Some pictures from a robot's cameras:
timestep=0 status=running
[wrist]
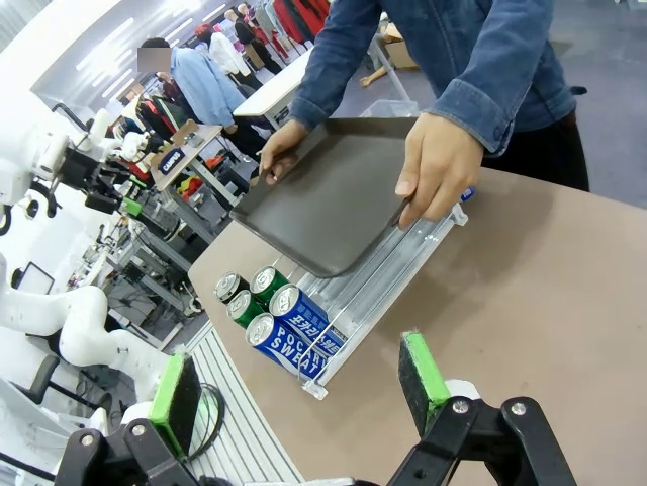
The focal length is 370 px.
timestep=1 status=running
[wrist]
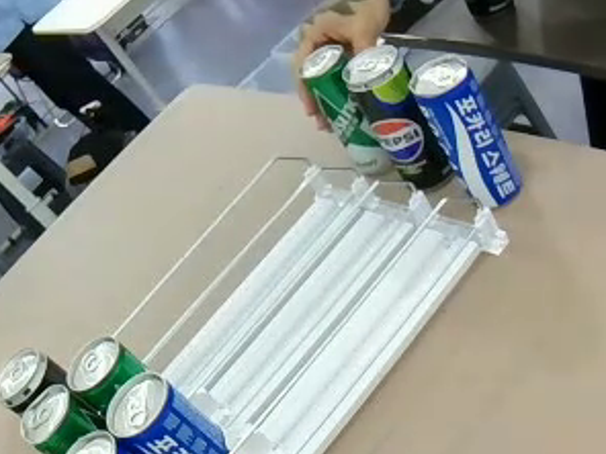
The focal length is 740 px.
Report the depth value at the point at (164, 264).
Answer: 86.5 cm.
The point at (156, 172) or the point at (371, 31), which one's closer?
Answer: The point at (371, 31).
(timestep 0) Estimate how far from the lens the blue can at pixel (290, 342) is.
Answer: 50.2 cm.
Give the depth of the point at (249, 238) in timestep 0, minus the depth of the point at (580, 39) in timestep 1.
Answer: 30.1 cm.
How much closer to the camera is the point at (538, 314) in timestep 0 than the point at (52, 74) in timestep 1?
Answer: 200.4 cm.
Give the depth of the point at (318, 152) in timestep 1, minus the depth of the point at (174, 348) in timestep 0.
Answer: -185.7 cm.
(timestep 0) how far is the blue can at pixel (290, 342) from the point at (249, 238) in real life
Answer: 54.9 cm.
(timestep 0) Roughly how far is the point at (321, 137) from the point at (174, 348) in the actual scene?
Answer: 253.2 cm.
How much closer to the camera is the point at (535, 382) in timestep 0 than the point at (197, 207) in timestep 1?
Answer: 54.8 cm.
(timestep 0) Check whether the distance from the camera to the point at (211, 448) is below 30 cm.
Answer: No.
